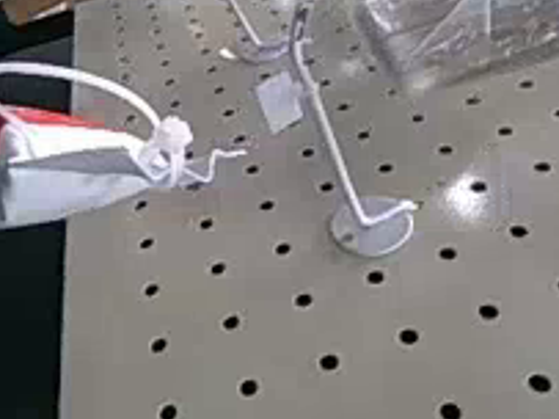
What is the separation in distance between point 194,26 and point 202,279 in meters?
0.260

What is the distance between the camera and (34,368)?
24.5 centimetres

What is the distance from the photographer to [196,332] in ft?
0.763

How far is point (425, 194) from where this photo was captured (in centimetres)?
26.7

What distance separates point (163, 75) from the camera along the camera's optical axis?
1.288 feet

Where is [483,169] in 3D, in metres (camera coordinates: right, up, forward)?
(0.088, 0.018, 0.272)

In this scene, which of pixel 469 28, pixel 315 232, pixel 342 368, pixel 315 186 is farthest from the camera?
pixel 315 186

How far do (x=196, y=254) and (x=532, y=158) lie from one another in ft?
0.498

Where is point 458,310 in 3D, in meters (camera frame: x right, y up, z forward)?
(0.062, -0.035, 0.222)

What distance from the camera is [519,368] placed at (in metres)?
0.202

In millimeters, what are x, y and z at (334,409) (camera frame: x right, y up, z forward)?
(17, -64, 201)

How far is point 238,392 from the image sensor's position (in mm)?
211

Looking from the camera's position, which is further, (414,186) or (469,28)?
(414,186)

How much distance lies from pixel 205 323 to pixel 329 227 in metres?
0.067

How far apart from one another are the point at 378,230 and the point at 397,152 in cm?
5.4

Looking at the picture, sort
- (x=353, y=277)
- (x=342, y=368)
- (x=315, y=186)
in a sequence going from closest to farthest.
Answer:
(x=342, y=368)
(x=353, y=277)
(x=315, y=186)

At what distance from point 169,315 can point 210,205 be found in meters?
0.064

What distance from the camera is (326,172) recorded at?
0.289m

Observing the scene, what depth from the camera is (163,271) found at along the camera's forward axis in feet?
0.849

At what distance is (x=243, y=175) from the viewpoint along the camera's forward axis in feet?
0.980

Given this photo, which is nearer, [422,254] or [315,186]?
[422,254]

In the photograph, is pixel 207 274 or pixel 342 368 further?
pixel 207 274

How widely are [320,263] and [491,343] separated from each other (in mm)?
69
